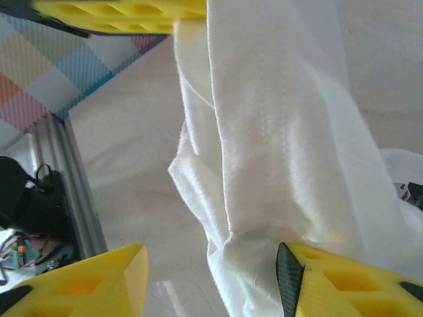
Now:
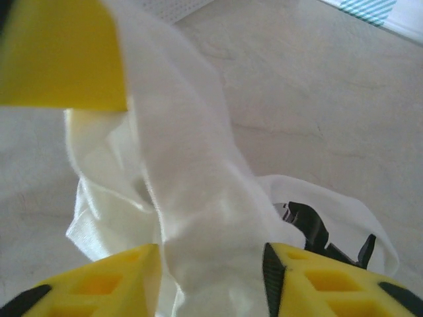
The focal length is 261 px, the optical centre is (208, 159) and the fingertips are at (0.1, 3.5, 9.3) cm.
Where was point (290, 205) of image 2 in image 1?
[410, 187]
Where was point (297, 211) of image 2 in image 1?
[421, 194]
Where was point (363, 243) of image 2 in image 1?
out of view
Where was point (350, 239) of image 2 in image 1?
out of view
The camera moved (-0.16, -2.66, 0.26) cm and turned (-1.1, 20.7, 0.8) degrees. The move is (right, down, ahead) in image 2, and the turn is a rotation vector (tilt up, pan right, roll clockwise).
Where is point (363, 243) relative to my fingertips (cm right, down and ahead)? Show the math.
Match in image 1: out of view, so can't triangulate
Depth ≈ 27.2 cm
Right of the camera ≈ 16.4 cm
Down from the camera ≈ 8.9 cm
Offset = (right, down, depth) - fingertips = (16.4, 8.9, 27.2) - (0.1, 3.5, 9.3) = (16.3, 5.4, 17.9) cm
Would closing now pinch that exact spot? no
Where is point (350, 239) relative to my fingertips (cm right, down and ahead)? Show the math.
Match in image 1: out of view, so can't triangulate
Depth ≈ 27.6 cm
Right of the camera ≈ 15.2 cm
Down from the camera ≈ 8.6 cm
Offset = (right, down, depth) - fingertips = (15.2, 8.6, 27.6) - (0.1, 3.5, 9.3) = (15.1, 5.1, 18.3) cm
Would closing now pinch that exact spot? no
